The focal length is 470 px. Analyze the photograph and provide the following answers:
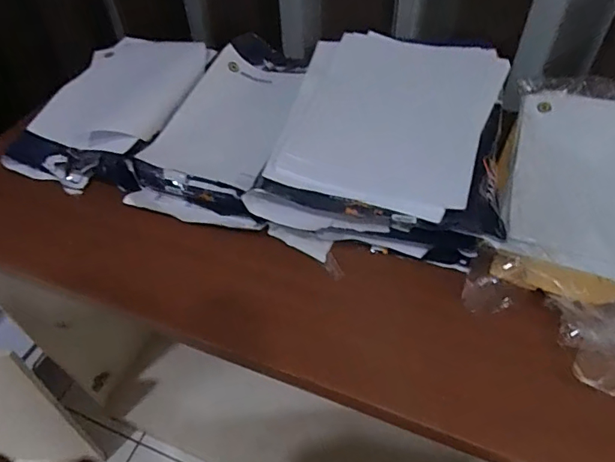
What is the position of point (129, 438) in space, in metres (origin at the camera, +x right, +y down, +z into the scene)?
(-0.502, 0.586, 1.285)

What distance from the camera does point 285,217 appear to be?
1.921ft

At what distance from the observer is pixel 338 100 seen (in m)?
0.692

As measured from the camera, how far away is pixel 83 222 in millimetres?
673

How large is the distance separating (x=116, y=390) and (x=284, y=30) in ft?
3.443

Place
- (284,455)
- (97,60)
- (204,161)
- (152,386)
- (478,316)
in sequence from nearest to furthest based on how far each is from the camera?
(478,316)
(204,161)
(97,60)
(284,455)
(152,386)

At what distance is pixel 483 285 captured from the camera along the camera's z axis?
547 mm

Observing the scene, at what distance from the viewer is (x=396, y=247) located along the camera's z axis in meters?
0.586

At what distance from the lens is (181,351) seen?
129.2cm

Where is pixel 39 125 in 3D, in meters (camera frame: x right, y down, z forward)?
(-0.425, -0.167, 0.745)

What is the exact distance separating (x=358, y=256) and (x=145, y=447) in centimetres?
102.5

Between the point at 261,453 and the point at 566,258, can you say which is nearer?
the point at 566,258

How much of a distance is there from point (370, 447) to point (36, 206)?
2.849 feet

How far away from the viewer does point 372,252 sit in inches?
23.67

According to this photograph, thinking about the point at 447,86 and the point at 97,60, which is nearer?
the point at 447,86

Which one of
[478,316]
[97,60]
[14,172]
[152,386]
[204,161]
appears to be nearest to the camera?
[478,316]

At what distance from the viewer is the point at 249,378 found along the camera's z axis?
4.109 ft

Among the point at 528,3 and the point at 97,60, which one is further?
the point at 97,60

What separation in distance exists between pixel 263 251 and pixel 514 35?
0.540 metres

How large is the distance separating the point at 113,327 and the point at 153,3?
3.127ft

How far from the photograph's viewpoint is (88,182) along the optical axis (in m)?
0.714

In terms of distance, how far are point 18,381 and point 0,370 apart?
0.142 feet

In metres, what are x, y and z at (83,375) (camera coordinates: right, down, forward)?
(-0.585, 0.375, 1.189)
